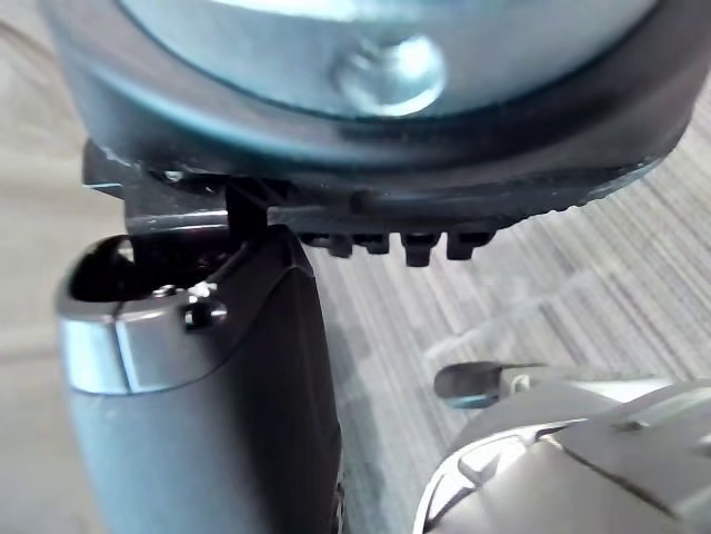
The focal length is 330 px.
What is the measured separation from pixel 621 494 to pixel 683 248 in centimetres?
59.1

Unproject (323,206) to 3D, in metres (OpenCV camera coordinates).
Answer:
(-0.008, -0.014, 0.070)

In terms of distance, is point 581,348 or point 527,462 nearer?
point 527,462

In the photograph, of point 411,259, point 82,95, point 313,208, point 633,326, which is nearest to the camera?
point 82,95

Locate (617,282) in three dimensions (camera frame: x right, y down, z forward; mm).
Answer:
(373, 14, 492)

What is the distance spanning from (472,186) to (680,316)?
581mm

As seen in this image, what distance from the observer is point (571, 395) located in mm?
107

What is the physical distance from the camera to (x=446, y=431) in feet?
1.77

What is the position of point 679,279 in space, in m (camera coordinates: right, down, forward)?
(0.444, 0.011, 0.467)

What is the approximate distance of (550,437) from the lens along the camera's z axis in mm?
73

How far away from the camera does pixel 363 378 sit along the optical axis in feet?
1.98

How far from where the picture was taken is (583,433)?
71 mm

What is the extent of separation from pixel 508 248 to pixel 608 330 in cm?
18.2

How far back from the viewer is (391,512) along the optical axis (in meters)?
0.54

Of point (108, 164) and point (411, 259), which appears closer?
point (108, 164)

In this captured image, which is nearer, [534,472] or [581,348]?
[534,472]

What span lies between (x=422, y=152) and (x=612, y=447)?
0.218ft

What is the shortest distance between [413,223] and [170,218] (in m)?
0.05

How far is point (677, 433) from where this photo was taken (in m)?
0.06

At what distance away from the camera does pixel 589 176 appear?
6.3cm

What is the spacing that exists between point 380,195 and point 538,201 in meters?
0.03

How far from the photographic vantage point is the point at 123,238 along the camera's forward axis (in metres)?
0.06

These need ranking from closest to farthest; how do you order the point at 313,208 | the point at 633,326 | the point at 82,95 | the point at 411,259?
the point at 82,95, the point at 313,208, the point at 411,259, the point at 633,326
